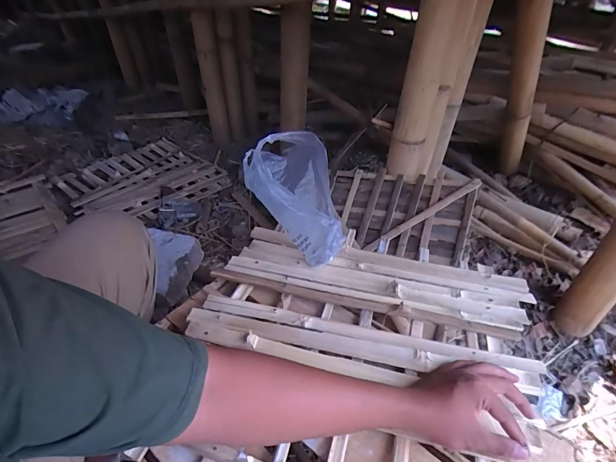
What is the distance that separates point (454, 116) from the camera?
3.317 feet

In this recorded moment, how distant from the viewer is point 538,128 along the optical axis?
1.303 meters

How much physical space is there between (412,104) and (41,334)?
2.787 ft

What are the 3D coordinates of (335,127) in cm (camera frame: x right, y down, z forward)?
(12.4, -46.6, 153.5)

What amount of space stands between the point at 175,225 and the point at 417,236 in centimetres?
77.9

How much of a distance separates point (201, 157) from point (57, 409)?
4.438ft

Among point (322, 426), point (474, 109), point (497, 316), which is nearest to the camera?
point (322, 426)

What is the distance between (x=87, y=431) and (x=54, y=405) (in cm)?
3.5

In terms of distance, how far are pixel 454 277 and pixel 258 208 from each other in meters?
0.829

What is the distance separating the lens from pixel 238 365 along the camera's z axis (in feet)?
1.143

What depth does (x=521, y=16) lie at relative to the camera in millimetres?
911

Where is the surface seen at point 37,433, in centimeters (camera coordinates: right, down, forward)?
(-19.2, 14.4, 24.4)

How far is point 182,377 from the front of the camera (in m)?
0.301

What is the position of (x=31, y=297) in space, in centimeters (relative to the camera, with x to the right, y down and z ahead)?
(-19.7, 4.7, 24.3)

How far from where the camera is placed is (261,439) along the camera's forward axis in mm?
351

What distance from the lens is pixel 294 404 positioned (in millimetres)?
361

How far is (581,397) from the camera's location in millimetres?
817

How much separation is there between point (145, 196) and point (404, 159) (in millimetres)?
891

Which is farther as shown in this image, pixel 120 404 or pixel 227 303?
pixel 227 303

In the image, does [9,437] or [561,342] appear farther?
[561,342]

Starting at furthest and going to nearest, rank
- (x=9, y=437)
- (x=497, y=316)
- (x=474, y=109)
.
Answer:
(x=474, y=109) > (x=497, y=316) > (x=9, y=437)

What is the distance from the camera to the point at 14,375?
225mm

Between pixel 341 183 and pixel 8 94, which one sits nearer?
pixel 341 183
